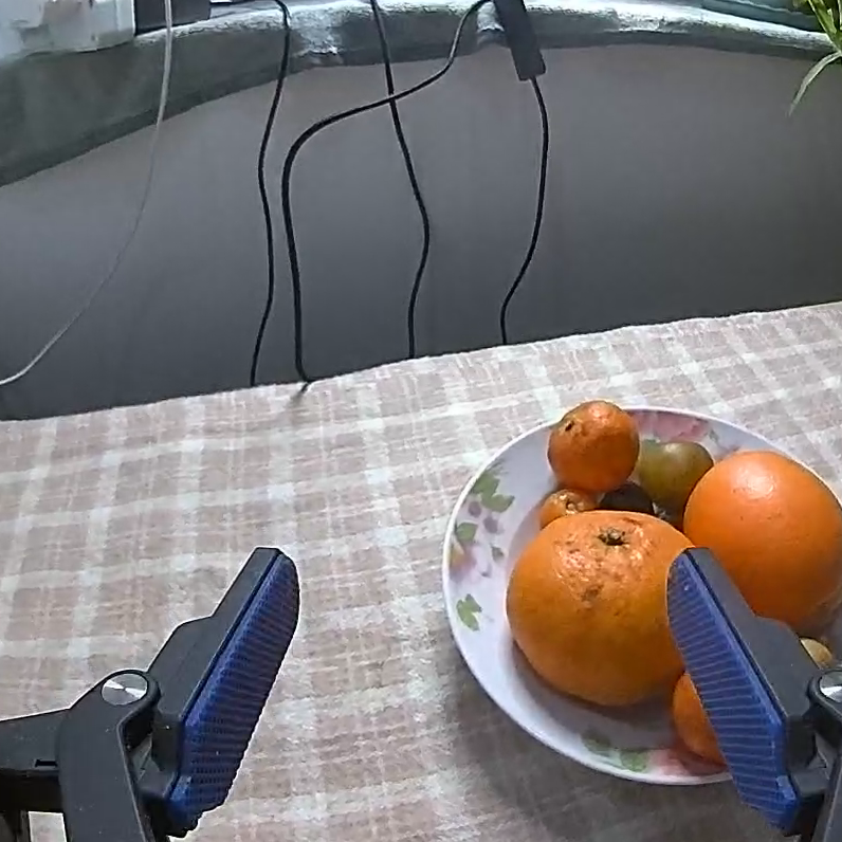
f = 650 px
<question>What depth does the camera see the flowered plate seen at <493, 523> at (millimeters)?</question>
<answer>261 mm</answer>
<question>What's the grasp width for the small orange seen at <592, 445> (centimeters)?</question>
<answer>3.8 cm</answer>
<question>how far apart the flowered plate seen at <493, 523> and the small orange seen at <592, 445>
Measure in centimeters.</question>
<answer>5.1 cm</answer>
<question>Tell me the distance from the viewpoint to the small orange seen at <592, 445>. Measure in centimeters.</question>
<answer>26.1 cm</answer>
